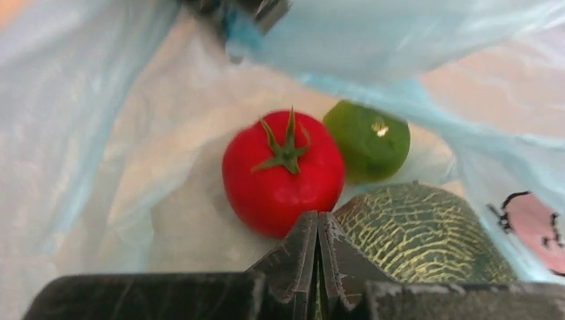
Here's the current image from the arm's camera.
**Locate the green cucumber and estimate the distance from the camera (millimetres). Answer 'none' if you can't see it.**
none

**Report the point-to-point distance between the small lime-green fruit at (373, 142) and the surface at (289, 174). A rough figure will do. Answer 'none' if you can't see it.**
It's about 72 mm.

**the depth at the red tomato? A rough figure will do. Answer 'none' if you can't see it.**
Depth: 228 mm.

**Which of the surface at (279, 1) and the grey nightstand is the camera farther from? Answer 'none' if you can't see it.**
none

